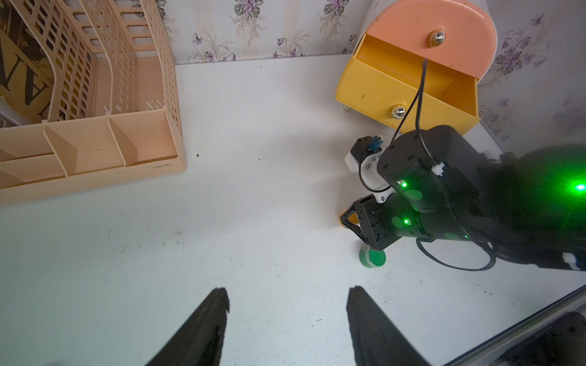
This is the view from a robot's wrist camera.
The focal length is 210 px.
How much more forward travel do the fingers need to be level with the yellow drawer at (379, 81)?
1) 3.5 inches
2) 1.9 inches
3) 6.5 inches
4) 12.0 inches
4

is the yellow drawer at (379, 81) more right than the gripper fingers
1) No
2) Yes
2

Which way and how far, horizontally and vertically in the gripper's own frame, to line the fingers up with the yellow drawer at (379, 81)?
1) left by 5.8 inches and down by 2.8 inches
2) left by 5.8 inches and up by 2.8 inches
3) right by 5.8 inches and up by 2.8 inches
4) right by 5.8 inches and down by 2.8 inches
3

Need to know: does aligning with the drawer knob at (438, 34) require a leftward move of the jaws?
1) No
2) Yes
1

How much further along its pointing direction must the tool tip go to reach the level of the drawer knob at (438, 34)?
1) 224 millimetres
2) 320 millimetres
2

